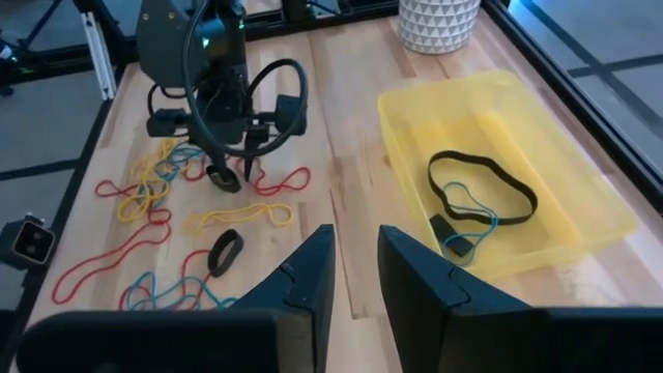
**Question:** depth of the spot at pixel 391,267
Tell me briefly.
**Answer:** I'd estimate 3.6 inches.

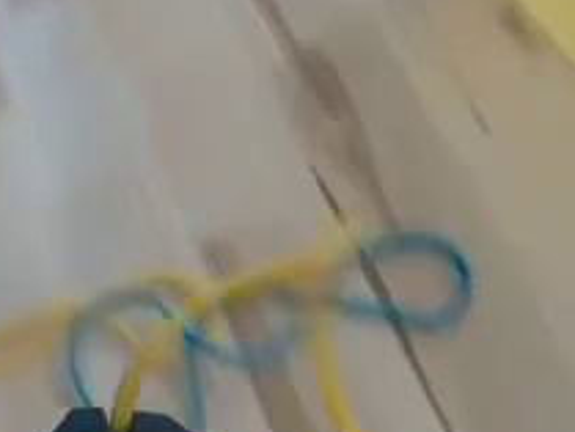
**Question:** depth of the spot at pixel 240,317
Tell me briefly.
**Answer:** I'd estimate 10.8 inches.

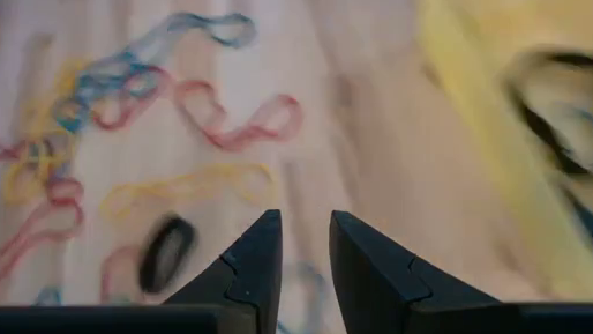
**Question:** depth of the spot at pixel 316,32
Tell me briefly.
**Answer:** I'd estimate 13.2 inches.

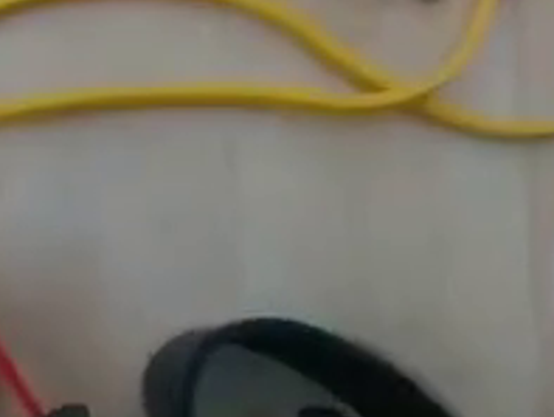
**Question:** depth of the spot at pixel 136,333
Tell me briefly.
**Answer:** I'd estimate 4.5 inches.

